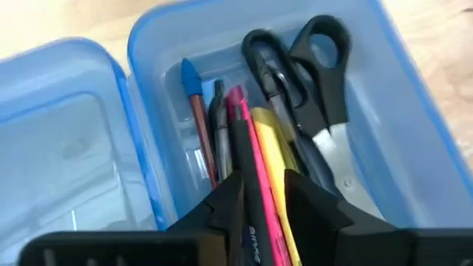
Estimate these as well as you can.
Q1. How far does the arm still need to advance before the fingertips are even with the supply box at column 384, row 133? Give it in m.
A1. 0.043 meters

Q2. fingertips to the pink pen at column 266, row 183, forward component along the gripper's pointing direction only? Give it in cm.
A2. 1.2 centimeters

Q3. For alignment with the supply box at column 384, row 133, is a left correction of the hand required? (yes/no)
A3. no

